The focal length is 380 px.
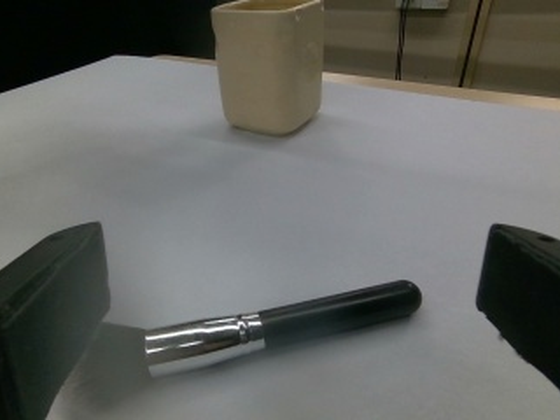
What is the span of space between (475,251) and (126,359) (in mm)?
198

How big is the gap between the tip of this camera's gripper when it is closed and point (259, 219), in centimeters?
14.8

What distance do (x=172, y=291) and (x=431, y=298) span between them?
5.43 inches

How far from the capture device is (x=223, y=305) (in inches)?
7.88

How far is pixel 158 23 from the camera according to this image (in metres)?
1.38

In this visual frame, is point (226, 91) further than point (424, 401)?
Yes

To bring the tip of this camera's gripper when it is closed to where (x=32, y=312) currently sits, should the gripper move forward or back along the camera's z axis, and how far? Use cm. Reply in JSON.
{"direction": "back", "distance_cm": 5.4}

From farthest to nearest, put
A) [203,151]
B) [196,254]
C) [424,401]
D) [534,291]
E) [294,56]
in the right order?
1. [203,151]
2. [294,56]
3. [196,254]
4. [424,401]
5. [534,291]

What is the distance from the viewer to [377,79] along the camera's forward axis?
549mm

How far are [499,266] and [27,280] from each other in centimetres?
9.8

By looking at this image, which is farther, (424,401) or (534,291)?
(424,401)

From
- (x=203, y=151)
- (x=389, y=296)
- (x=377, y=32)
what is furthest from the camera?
(x=377, y=32)

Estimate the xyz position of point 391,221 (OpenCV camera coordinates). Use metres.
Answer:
(0.072, 0.007, 0.253)

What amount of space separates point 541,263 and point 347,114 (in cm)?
33.9

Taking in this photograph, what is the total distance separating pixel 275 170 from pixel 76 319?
0.818 ft

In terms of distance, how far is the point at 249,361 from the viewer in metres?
0.17

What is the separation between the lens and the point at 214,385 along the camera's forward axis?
164 millimetres

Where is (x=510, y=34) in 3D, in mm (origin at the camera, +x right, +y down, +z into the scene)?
(750, -576, 1284)

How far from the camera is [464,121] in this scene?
14.68 inches

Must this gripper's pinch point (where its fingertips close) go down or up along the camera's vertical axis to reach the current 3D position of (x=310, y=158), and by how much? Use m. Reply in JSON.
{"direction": "up", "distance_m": 0.050}

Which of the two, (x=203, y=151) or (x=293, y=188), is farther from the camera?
(x=203, y=151)

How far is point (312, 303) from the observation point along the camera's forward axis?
0.18 metres

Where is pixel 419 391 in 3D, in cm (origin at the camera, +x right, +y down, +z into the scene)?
(5.7, 7.5, 16.1)

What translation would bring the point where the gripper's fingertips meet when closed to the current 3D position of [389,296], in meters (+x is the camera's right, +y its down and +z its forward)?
(0.050, 0.035, 0.070)

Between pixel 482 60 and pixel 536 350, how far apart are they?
1.53 metres

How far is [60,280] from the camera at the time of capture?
0.220 ft

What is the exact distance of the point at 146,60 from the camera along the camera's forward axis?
0.63m
